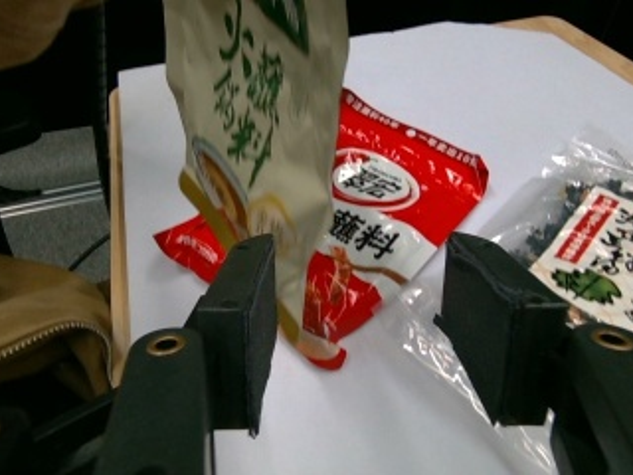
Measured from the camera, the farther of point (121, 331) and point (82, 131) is point (82, 131).
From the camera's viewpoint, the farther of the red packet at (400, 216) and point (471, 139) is point (471, 139).
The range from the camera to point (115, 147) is 0.387m.
